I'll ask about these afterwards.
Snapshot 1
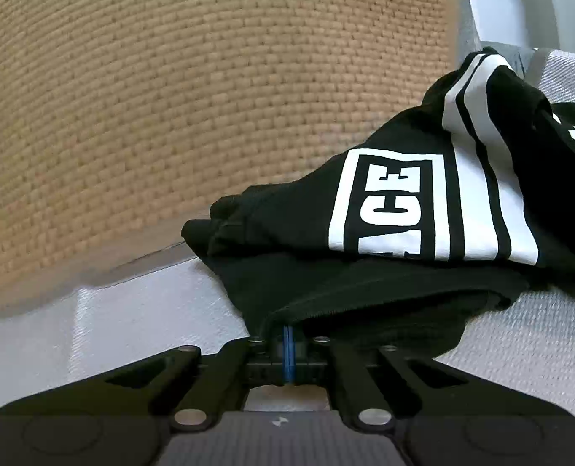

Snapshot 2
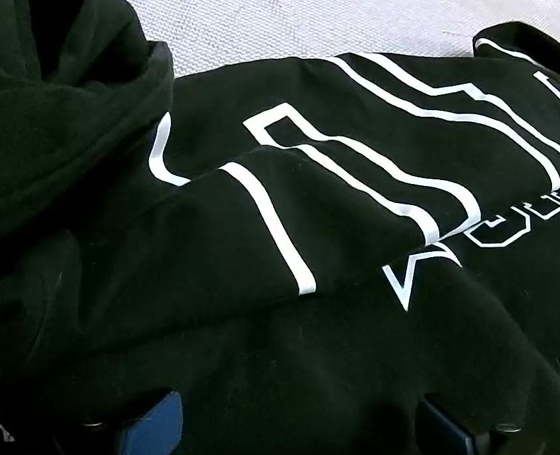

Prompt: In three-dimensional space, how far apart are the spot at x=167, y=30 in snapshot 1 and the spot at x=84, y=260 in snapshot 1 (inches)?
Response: approx. 9.7 inches

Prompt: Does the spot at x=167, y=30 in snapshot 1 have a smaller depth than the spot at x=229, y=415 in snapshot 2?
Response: nope

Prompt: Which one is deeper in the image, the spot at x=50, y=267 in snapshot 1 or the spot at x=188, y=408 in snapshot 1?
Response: the spot at x=50, y=267 in snapshot 1

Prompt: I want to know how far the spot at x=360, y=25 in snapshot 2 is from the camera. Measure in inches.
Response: approx. 13.6 inches

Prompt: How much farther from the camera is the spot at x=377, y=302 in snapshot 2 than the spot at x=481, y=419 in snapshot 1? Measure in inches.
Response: 4.1 inches

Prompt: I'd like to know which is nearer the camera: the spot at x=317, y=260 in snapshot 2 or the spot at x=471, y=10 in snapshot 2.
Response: the spot at x=317, y=260 in snapshot 2

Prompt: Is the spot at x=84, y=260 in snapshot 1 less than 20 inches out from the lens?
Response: yep

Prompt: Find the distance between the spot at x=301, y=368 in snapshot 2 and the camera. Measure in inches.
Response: approx. 5.5 inches

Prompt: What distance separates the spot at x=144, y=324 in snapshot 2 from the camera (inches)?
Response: approx. 5.0 inches

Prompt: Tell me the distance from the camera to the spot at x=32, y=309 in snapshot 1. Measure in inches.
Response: approx. 9.5 inches

